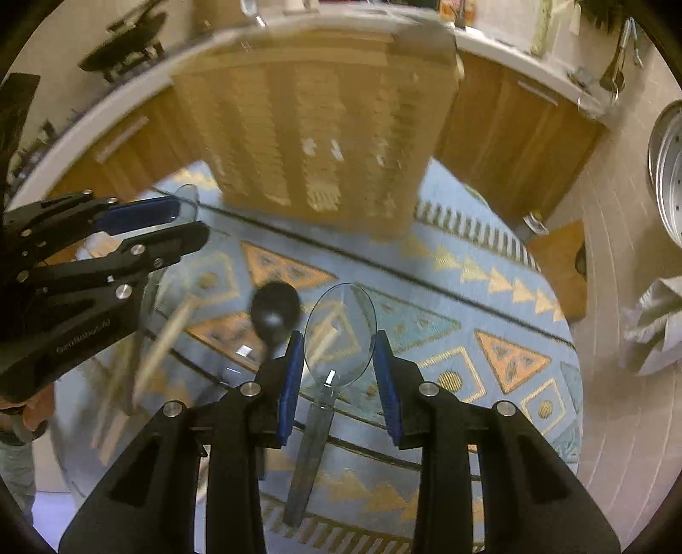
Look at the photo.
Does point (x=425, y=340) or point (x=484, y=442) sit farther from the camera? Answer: Point (x=425, y=340).
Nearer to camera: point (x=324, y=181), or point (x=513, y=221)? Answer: Point (x=324, y=181).
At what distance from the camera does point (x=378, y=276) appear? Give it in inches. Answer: Around 8.1 inches.
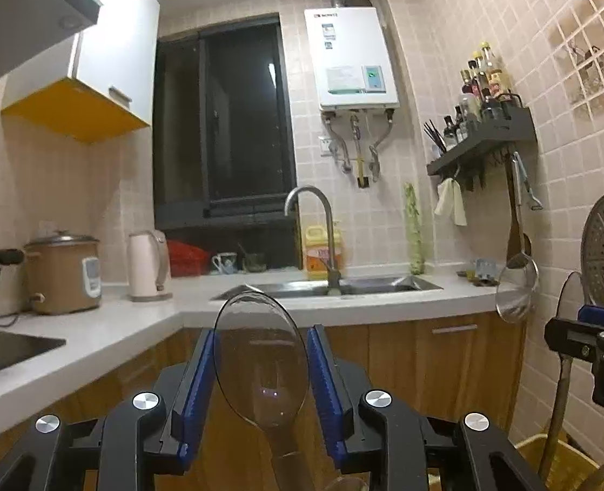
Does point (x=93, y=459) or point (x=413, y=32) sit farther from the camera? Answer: Point (x=413, y=32).
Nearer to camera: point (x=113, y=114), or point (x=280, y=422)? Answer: Point (x=280, y=422).
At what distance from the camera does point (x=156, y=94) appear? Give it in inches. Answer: Around 61.3 inches.
